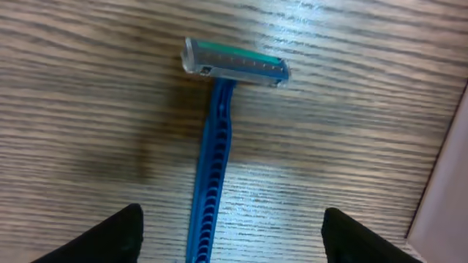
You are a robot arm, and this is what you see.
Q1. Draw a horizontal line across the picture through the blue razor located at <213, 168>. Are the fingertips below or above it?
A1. Below.

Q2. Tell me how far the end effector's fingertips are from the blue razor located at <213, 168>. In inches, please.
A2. 0.9 inches.

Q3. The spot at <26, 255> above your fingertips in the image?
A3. No.

